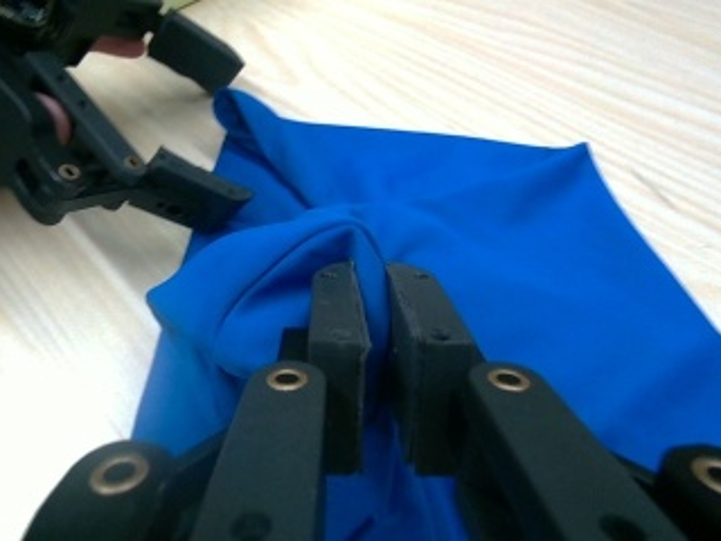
Question: Point (417, 185) is less than 13 cm from camera, true? Yes or no?
Answer: No.

Question: Point (206, 454) is less than 10 cm from camera, true? Yes or no?
Answer: Yes.

Question: Point (59, 472) is less than 32 cm from camera, true? Yes or no?
Answer: Yes.

Question: Point (206, 104) is less than 60 cm from camera, true? Yes or no?
Answer: Yes.

Question: Point (266, 273) is less than 5.2 cm from camera, true? Yes or no?
Answer: No.

